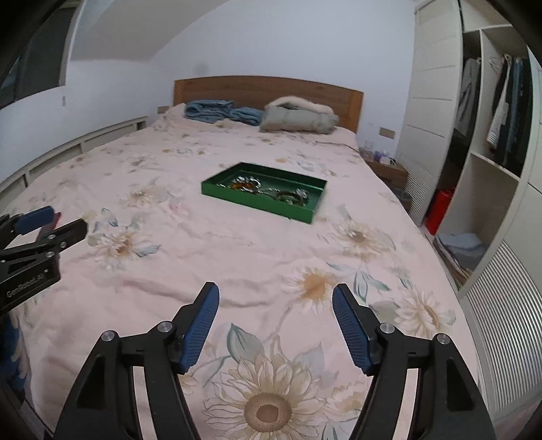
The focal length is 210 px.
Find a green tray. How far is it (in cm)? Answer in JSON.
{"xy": [285, 180], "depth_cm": 65.6}
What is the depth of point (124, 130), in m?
1.620
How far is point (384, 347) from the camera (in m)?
0.061
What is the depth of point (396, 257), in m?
0.378
